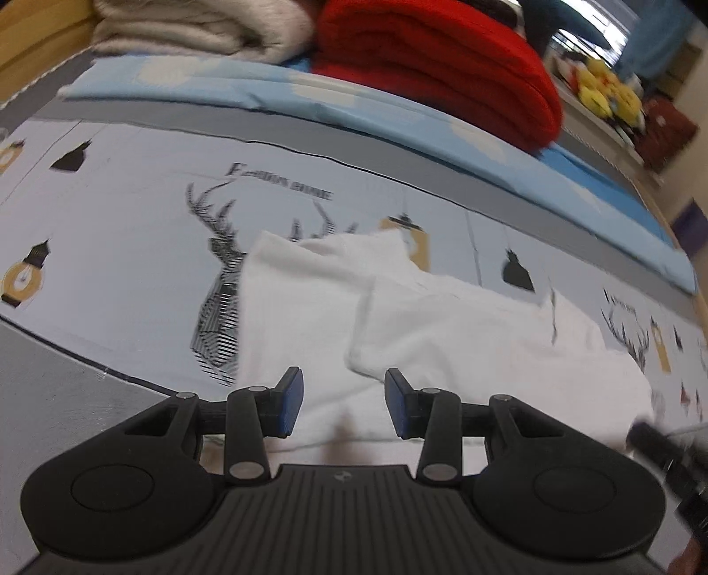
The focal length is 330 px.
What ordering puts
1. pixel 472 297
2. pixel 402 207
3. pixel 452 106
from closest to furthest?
pixel 472 297, pixel 402 207, pixel 452 106

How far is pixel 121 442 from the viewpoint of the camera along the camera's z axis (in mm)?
59

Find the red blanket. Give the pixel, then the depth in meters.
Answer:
(443, 66), 0.513 meters

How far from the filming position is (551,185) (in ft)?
1.852

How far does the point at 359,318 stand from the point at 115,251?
25.0cm

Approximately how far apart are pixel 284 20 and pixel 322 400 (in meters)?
0.631

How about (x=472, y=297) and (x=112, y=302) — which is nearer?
(x=112, y=302)

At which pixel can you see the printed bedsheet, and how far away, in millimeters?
(132, 221), 286 millimeters

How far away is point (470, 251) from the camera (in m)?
0.398

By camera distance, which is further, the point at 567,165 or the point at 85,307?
the point at 567,165

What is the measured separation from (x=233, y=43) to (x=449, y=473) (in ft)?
2.370

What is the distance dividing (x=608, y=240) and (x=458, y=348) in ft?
1.917

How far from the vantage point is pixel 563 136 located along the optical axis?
87.5cm

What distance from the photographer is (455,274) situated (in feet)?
1.203

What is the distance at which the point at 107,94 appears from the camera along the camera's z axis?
38.3cm

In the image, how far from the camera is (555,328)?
14.57 inches

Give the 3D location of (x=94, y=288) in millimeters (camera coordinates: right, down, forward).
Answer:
(-231, -7, 239)

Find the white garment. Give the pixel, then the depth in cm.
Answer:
(464, 336), 31.5 cm

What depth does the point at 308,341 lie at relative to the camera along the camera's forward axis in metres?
0.273

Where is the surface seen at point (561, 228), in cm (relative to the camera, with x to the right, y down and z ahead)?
(41.3, -13.0, 52.1)
